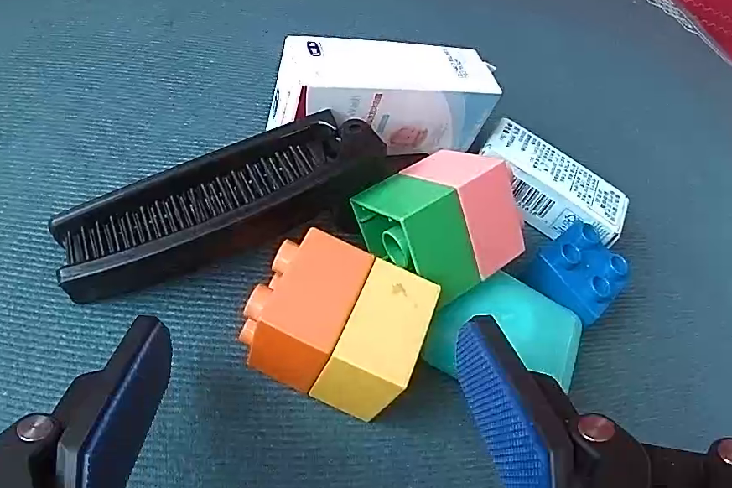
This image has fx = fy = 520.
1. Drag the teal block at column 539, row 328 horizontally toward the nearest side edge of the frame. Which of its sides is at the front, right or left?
Right.
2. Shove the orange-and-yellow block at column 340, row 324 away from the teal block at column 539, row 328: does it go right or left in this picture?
Left.
